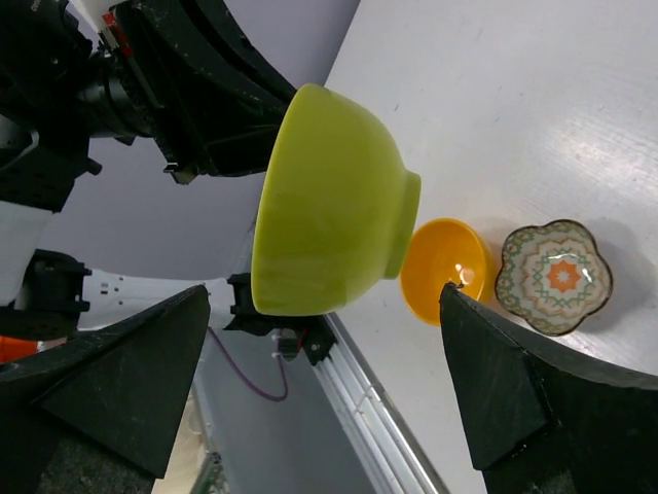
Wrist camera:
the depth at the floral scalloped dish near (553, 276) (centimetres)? 37.1 centimetres
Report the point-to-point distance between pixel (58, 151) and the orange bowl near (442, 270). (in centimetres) 37.2 centimetres
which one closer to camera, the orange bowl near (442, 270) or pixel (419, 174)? the orange bowl near (442, 270)
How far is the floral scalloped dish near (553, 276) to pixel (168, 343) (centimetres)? 35.7 centimetres
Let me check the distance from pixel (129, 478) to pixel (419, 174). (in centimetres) 48.8 centimetres
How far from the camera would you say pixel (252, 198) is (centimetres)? 88.5 centimetres
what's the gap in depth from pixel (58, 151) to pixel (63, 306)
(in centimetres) 18.3 centimetres
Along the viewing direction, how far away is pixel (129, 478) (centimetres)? 9.5 centimetres
